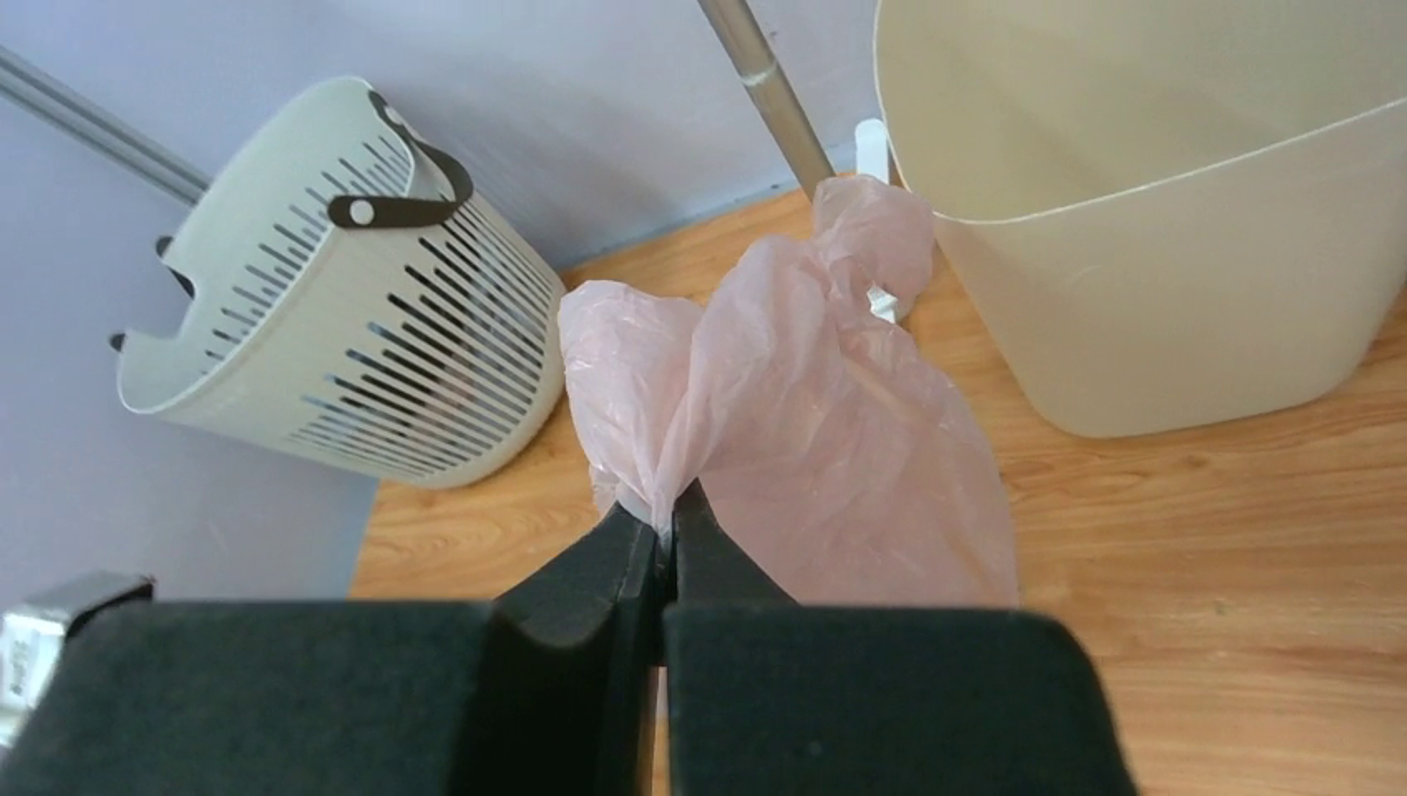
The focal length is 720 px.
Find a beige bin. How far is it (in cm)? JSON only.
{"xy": [1150, 145], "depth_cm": 46.7}
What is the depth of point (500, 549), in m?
0.725
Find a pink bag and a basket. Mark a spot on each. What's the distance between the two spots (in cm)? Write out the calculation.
Pink bag: at (774, 397), depth ≈ 15.7 cm
Basket: at (364, 355), depth ≈ 57.3 cm
Gap across the image ≈ 28.7 cm
Depth gap = 57.3 − 15.7 = 41.6 cm
Straight-line distance = √(gap across the image² + depth gap²) = √(28.7² + 41.6²) = 50.5 cm
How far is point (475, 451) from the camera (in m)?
0.707
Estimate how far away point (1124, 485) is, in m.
0.449
